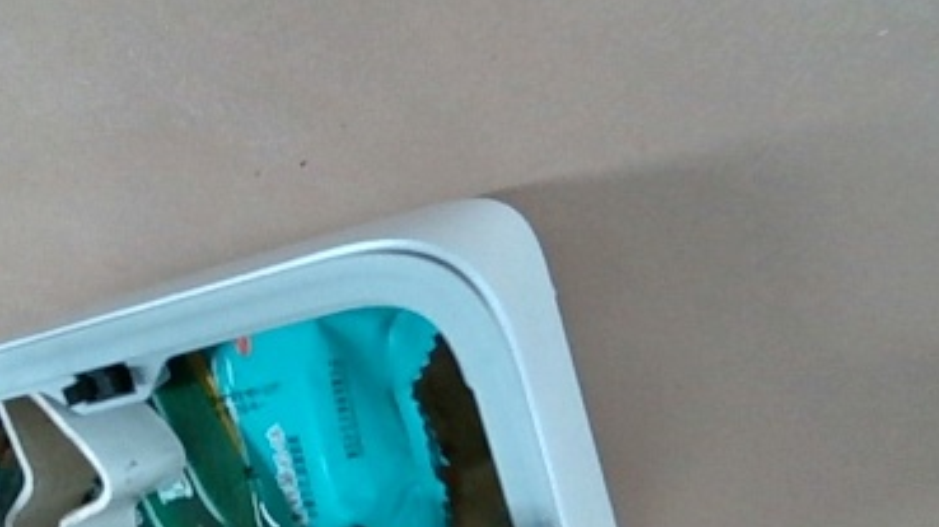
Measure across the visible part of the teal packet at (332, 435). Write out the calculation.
Actual size ~ 3.5 cm
Edges: (242, 442), (428, 429)
Size in the image = sqrt((428 - 242)**2 + (442 - 429)**2) = 186 px
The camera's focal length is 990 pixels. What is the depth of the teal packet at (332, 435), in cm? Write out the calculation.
Depth = focal length * actual size / size in the image = 990 * 3.5 / 186 = 18.6 cm
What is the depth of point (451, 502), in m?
0.186
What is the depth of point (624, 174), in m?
0.259
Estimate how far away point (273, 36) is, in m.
0.267
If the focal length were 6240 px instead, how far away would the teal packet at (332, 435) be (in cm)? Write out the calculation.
Depth = focal length * actual size / size in the image = 6240 * 3.5 / 186 = 117.4 cm
